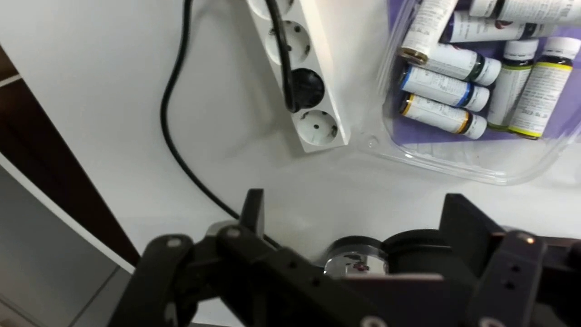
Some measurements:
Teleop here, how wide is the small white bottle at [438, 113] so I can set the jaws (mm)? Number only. 22
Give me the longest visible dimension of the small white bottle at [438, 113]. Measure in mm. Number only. 77
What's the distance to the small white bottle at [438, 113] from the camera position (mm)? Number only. 304
